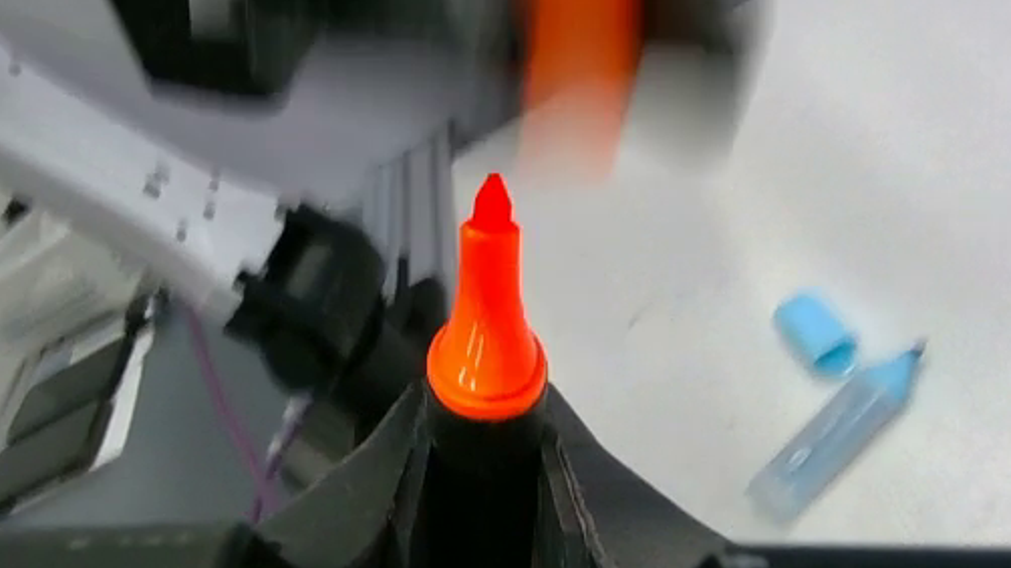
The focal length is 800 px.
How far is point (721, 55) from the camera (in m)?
0.072
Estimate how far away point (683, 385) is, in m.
0.422
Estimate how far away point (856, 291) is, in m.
0.401
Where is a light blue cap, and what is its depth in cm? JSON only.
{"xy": [808, 325], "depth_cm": 38.4}
